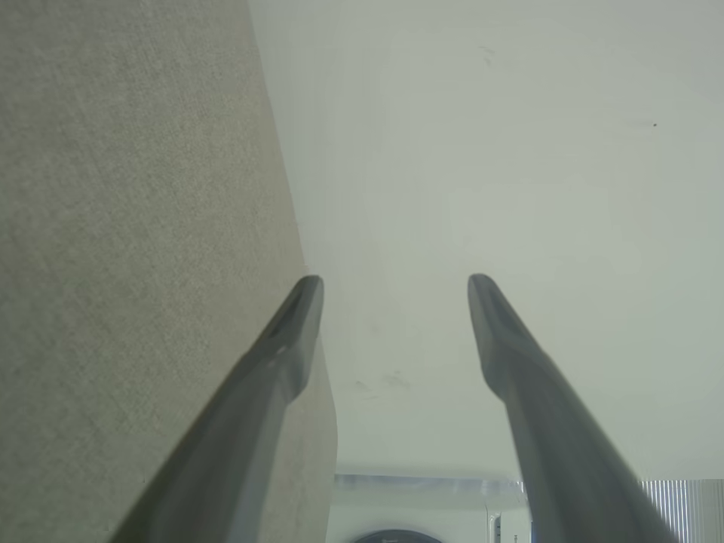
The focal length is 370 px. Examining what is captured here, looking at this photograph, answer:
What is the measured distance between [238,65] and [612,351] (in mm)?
898

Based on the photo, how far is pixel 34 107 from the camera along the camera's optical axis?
5.40 inches

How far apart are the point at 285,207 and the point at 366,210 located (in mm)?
280

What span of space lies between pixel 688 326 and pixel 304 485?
32.90 inches

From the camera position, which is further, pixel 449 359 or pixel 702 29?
pixel 449 359

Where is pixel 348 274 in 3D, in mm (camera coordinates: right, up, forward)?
(-26, -6, 736)

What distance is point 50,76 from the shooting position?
0.465 feet

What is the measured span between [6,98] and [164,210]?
0.269 feet

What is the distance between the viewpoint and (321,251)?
0.71 metres

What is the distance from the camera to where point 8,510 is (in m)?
0.14

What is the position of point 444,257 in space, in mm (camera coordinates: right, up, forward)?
(155, 26, 685)

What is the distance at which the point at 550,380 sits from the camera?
68 millimetres

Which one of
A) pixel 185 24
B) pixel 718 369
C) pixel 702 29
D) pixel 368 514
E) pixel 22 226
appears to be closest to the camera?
pixel 22 226

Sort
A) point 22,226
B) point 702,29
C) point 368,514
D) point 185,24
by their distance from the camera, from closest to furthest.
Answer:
1. point 22,226
2. point 185,24
3. point 702,29
4. point 368,514

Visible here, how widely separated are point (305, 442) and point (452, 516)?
842 mm

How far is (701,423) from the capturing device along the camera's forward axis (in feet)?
2.95

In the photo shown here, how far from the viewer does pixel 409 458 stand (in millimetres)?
1168

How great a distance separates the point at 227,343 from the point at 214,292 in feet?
0.13

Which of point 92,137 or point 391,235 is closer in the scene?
point 92,137

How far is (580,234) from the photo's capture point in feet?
2.03

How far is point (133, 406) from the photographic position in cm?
19.0

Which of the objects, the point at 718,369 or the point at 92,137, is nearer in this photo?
the point at 92,137

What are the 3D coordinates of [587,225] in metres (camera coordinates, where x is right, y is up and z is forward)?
(0.397, 0.082, 0.605)
